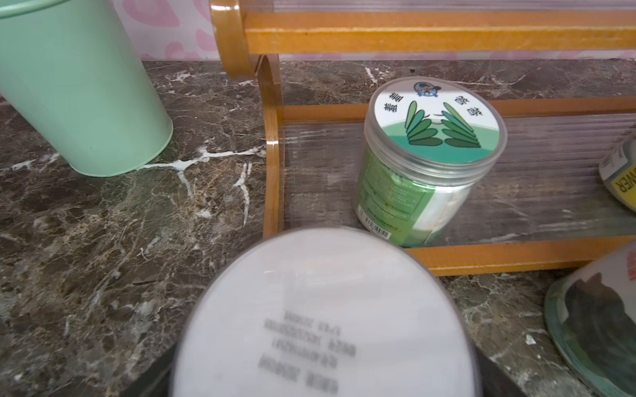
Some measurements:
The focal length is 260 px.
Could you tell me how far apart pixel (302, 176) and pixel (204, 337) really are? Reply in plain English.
About 20.2 centimeters apart.

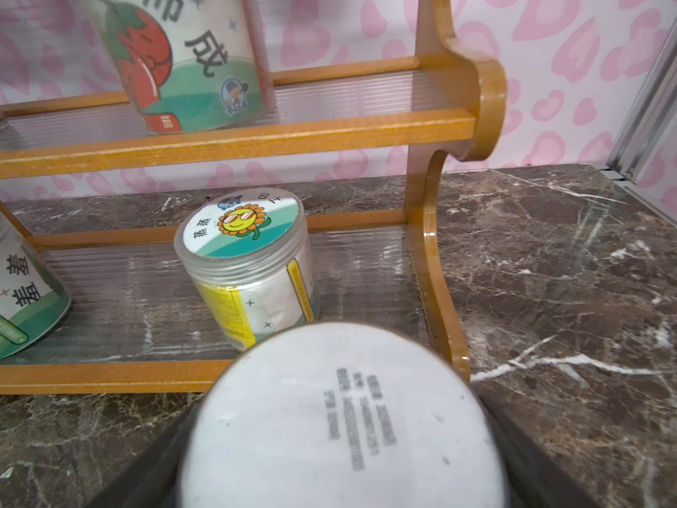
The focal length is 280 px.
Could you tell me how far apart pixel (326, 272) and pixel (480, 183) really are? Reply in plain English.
About 26.2 centimeters apart.

